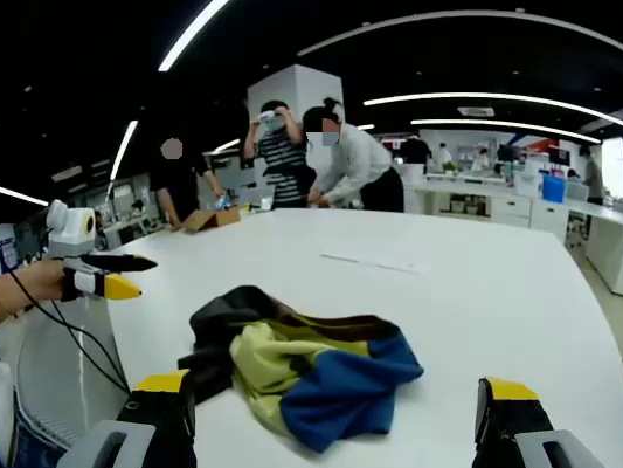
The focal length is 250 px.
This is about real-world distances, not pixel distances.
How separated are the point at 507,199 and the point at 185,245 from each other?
2.378 m

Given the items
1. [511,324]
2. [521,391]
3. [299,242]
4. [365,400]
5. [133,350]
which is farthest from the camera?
[299,242]

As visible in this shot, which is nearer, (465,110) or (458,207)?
(458,207)

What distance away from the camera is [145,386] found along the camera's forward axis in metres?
0.069

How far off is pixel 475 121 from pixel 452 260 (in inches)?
241.49

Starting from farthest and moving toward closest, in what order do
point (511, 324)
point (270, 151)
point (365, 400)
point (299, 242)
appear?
point (270, 151) > point (299, 242) > point (511, 324) > point (365, 400)

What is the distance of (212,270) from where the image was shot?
2.260 feet

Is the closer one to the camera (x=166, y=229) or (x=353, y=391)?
(x=353, y=391)

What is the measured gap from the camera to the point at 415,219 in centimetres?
99.4

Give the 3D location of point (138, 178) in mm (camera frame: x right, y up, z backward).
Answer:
(-4054, 1418, -4687)

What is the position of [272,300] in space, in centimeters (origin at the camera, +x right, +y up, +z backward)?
(-5.3, -8.8, -32.2)

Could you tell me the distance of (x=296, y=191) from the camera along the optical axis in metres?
1.732

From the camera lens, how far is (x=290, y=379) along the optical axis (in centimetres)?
23.7

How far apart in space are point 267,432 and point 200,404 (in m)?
0.100

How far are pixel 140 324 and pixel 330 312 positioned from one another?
415mm

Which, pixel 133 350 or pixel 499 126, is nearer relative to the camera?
pixel 133 350

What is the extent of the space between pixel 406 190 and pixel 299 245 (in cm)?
186.0

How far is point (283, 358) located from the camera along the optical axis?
0.245m

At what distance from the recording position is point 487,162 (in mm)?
4403

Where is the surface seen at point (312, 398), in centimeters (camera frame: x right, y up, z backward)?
(-0.2, -15.3, -19.6)

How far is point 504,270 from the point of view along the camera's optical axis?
0.456 metres

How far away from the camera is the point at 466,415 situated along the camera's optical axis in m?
0.168

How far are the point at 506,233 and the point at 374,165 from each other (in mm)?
957
